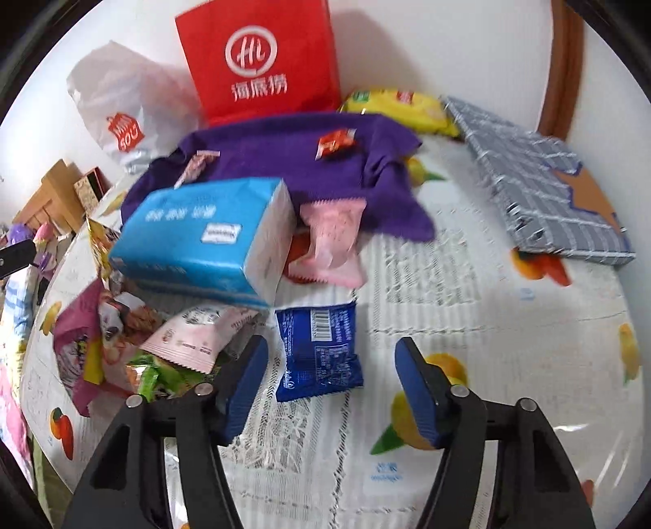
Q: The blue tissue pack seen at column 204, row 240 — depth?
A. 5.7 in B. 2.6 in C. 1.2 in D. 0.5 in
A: A.
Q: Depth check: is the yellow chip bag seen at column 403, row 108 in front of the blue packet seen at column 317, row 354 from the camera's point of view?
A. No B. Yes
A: A.
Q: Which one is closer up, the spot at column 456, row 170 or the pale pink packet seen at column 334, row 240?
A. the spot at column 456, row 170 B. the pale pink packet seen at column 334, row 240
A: B.
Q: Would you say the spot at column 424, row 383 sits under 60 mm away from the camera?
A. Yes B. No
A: B.
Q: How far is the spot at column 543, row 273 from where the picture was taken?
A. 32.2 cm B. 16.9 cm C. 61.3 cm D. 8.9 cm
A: B.
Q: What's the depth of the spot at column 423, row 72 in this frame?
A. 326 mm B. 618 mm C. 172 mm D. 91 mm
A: A.
